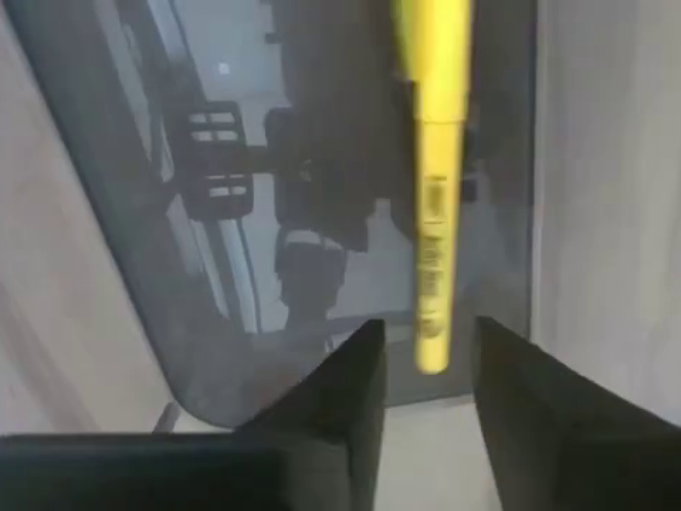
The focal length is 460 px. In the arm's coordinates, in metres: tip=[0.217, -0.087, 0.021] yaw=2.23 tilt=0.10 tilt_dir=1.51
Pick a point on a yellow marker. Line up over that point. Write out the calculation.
Yellow marker: at (432, 213)
Where the gripper would land: (411, 271)
Error right in the image ≈ 0.001 m
Error up in the image ≈ 0.027 m
Image right, in the arm's axes = (cos(yaw), sin(yaw)) = (cos(2.23), sin(2.23)) = (-0.612, 0.790)
Image up, in the arm's axes = (-sin(yaw), cos(yaw)) = (-0.790, -0.612)
Move = error right × image right + error up × image up = 0.001 × (-0.612, 0.790) + 0.027 × (-0.790, -0.612) = (-0.022, -0.016) m
Goal = tip + move = (0.217, -0.087) + (-0.022, -0.016) = (0.195, -0.103) m
Length of the move = √((-0.022)² + (-0.016)²) = 0.027 m
Lined up to begin with (within 0.02 m)? 0.027 ≥ 0.02, so no
